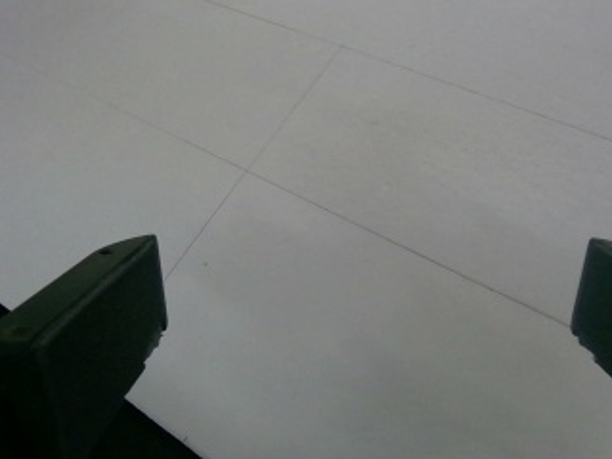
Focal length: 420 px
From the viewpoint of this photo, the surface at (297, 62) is 23.1 centimetres away.
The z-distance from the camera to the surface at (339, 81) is 22.1 centimetres.
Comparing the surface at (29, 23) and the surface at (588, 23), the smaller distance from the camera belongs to the surface at (588, 23).
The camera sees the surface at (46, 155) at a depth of 22.7 centimetres.
